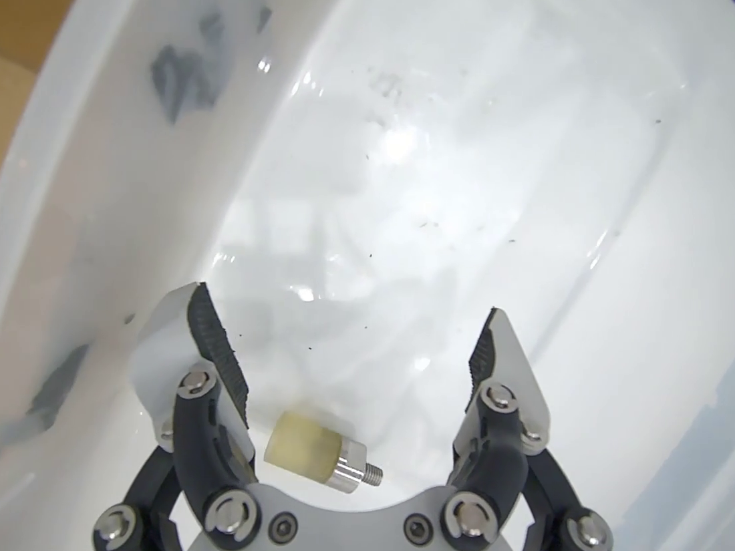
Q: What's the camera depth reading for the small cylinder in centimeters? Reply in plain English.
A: Roughly 16 centimetres from the viewpoint.
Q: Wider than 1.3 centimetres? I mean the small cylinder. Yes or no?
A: yes
